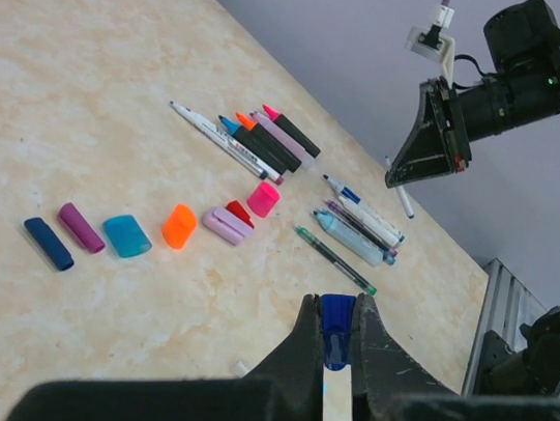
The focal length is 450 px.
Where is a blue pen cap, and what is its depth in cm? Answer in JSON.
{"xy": [129, 241], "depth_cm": 34.6}
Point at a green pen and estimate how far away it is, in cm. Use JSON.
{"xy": [303, 231], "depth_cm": 49.9}
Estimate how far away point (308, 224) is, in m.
0.52
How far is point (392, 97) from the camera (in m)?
0.76
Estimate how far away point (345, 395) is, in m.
0.07
